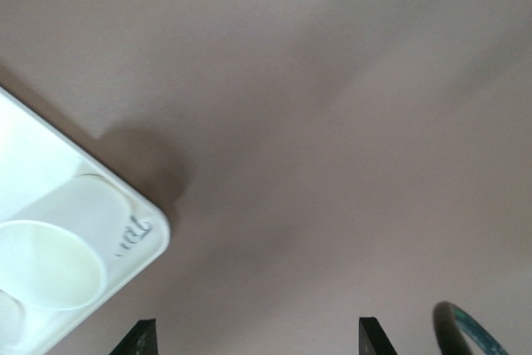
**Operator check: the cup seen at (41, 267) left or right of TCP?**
left

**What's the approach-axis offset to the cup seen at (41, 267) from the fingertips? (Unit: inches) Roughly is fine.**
3 inches

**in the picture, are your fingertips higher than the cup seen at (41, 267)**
no

